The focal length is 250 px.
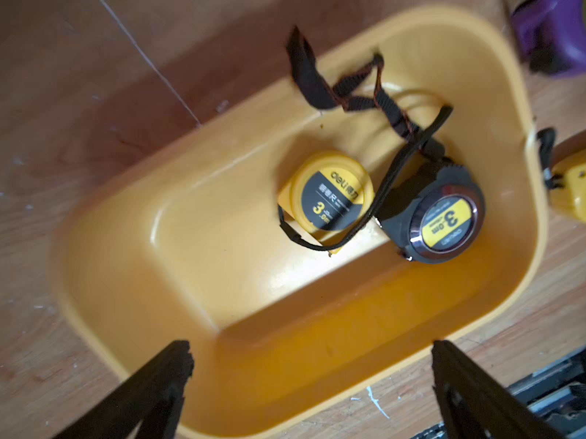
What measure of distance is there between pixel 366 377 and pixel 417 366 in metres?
0.12

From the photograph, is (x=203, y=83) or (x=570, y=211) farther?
(x=570, y=211)

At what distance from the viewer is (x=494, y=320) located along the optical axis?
236 mm

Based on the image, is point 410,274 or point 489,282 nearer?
point 489,282

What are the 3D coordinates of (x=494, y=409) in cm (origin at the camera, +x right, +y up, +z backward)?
(5.2, -4.6, -6.2)

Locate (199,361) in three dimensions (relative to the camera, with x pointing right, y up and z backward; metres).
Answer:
(-0.070, -0.100, -0.190)

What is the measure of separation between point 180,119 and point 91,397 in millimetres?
237

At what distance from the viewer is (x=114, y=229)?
153mm

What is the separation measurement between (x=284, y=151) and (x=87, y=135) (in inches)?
5.12

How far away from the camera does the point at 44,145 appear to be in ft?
0.56

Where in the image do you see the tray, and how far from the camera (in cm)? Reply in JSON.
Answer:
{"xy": [218, 274], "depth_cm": 20.0}

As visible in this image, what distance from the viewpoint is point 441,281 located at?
0.18 m

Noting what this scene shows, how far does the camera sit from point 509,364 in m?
0.25

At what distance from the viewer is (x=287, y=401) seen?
6.73 inches

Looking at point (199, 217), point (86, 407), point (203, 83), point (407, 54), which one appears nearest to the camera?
point (407, 54)

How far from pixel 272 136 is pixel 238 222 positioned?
65 mm

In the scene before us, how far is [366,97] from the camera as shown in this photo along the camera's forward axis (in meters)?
0.14

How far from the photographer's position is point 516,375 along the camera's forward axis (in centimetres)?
25.8
